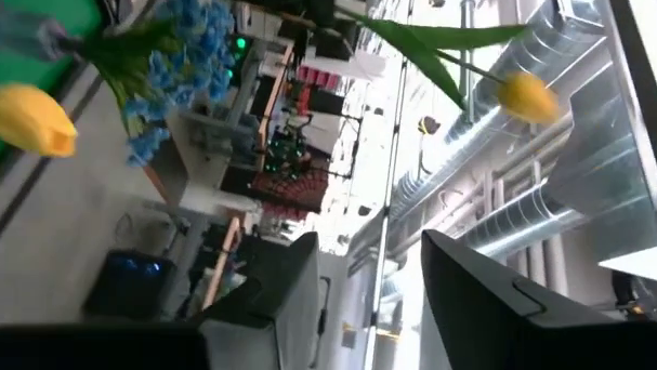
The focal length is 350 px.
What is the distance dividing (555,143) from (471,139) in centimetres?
95.7

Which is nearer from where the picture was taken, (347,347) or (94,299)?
(94,299)

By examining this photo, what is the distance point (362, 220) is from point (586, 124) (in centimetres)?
326.6

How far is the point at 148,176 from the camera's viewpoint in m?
3.05

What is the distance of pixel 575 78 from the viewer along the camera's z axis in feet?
8.47

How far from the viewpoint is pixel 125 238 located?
2851 millimetres

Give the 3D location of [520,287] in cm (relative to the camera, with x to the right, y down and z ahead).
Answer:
(3.6, 1.9, 6.6)

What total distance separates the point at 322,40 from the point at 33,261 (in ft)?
11.48

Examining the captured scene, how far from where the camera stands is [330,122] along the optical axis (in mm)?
4680

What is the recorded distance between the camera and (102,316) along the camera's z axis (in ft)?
8.25

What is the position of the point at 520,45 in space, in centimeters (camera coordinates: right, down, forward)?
(151.6, -110.0, 273.6)

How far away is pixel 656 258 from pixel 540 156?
1535mm

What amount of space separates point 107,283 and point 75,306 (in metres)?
0.25

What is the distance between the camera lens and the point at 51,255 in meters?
2.01

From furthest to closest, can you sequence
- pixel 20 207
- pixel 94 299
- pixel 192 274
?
pixel 192 274 > pixel 94 299 > pixel 20 207

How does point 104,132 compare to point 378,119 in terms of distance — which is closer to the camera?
point 104,132

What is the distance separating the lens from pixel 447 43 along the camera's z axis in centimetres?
24.9

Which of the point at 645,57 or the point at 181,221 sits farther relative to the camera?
the point at 181,221

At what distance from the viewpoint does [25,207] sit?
1.74m

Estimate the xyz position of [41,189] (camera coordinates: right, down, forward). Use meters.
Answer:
(-1.493, 0.026, 1.823)

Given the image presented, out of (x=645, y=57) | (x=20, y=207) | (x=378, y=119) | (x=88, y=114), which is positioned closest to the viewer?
(x=645, y=57)

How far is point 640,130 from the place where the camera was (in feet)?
3.86

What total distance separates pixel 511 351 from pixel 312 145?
456.4cm
